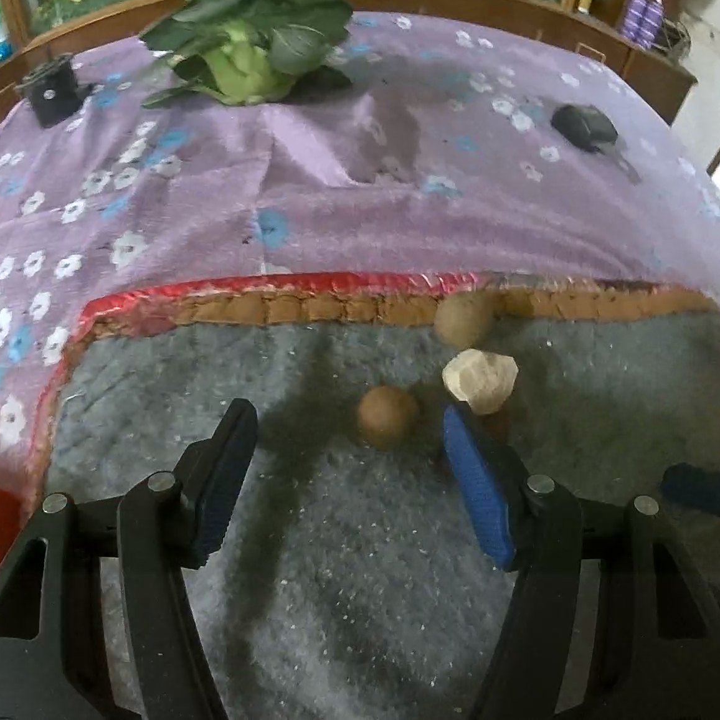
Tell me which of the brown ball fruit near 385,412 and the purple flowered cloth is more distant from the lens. The purple flowered cloth
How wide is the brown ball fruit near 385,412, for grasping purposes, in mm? 20 millimetres
